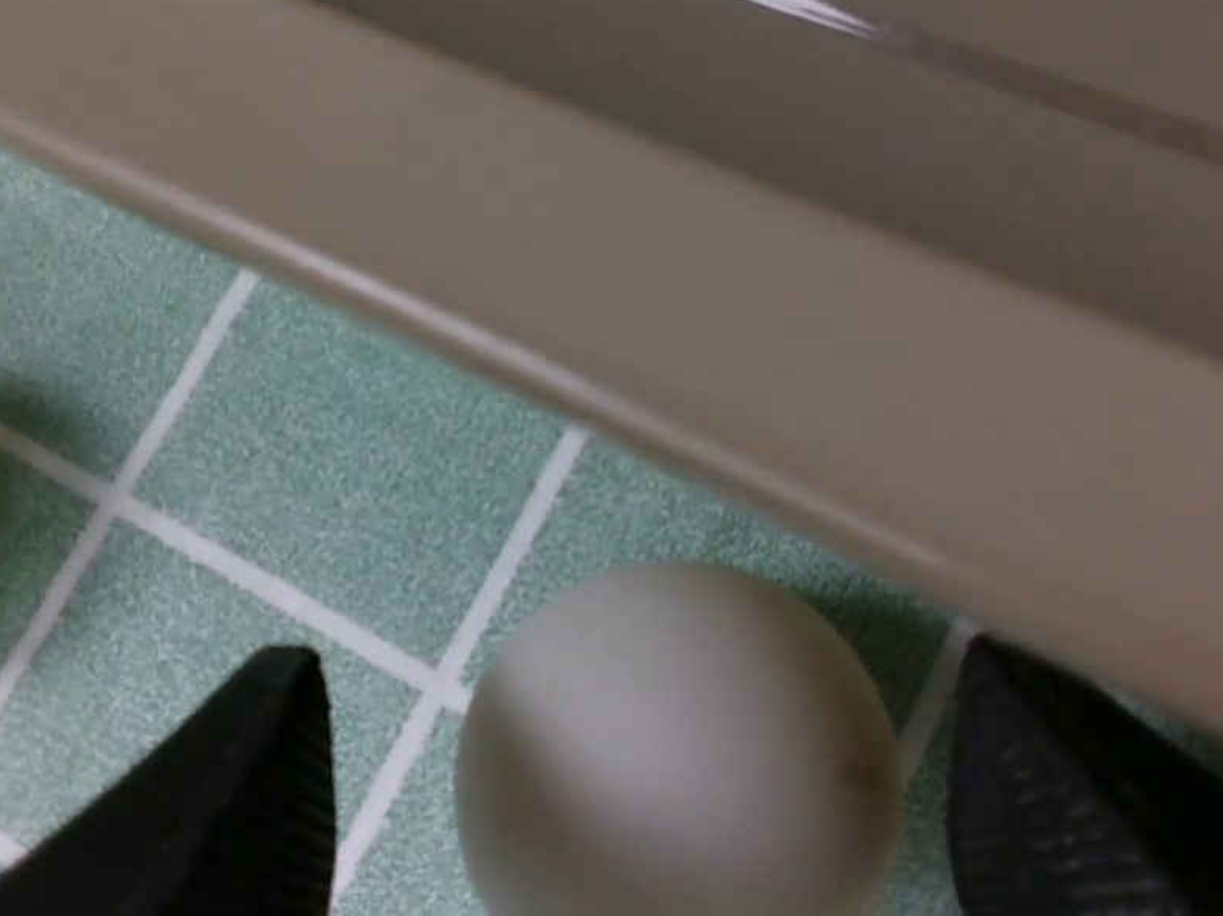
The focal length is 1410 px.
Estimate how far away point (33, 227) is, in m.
0.186
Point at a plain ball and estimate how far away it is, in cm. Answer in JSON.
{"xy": [679, 757], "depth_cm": 11.8}
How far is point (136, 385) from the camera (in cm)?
17.6
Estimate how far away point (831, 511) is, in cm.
6.6
